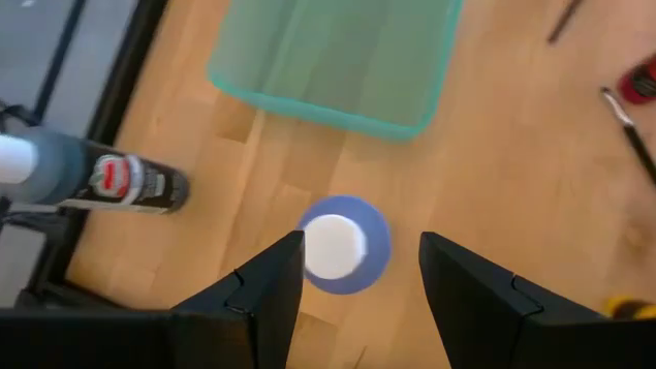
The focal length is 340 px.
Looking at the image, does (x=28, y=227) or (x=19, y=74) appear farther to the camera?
(x=19, y=74)

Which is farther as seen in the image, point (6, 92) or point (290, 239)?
point (6, 92)

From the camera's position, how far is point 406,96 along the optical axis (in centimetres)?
31.0

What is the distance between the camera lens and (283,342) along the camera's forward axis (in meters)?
0.080

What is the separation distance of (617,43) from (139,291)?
49.3 centimetres

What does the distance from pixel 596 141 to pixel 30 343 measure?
355mm

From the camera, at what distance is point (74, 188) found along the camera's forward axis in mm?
217

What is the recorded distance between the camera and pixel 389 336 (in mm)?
283

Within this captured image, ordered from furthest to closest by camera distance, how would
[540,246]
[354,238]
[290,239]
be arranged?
[540,246]
[354,238]
[290,239]

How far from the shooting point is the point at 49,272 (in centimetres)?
33.4

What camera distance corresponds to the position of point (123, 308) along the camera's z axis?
329mm

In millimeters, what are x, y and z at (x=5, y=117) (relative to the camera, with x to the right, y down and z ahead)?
(-1326, -276, 1378)

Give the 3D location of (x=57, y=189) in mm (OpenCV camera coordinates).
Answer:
(-169, 3, 208)

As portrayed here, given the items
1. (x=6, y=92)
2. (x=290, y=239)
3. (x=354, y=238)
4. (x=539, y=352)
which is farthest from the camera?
(x=6, y=92)

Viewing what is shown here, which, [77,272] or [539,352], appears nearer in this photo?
[539,352]

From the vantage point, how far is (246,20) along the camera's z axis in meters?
0.352

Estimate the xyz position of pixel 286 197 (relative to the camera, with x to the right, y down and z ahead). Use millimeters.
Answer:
(-39, 13, 318)

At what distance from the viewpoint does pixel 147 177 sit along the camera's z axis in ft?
0.905

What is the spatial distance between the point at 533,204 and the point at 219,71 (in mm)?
323

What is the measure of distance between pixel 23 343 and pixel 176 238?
1.055 ft

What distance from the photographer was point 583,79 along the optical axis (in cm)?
28.4

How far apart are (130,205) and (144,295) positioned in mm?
113

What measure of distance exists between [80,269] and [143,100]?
18.9 cm
